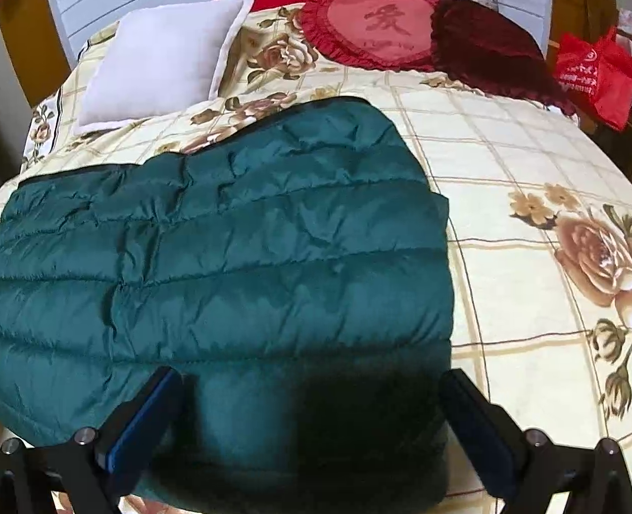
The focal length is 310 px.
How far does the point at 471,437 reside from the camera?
0.249ft

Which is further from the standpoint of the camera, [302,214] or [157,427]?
[302,214]

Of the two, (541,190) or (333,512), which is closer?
(333,512)

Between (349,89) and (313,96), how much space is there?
0.258 ft

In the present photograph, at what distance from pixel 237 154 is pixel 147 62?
591 millimetres

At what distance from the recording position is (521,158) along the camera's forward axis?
0.34m

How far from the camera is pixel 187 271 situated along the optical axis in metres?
0.14

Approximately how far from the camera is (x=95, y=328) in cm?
12.3

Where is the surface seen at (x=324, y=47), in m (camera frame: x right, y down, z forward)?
(0.027, -0.603, 0.739)

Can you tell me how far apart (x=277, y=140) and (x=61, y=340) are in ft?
0.61

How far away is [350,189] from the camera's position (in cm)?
16.5

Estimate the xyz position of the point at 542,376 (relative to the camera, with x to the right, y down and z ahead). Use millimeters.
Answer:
(157, 78, 158)

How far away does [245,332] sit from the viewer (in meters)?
0.12

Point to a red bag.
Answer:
(595, 72)

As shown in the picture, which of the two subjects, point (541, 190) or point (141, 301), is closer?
point (141, 301)

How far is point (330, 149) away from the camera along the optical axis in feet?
0.62

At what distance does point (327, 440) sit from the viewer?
102 millimetres

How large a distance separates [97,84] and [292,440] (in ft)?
2.79
